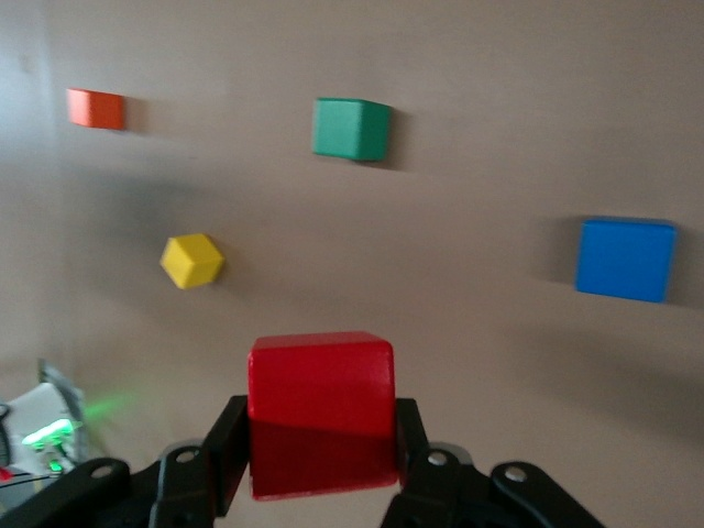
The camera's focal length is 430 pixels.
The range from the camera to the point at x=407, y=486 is 10.2 cm.
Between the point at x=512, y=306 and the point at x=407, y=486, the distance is 29.1 cm.
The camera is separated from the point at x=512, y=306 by 36.6 cm.
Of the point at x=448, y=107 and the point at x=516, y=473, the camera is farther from the point at x=448, y=107.
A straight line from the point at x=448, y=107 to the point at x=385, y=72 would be 7.2 cm long.
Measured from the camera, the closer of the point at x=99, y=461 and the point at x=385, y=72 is the point at x=99, y=461.
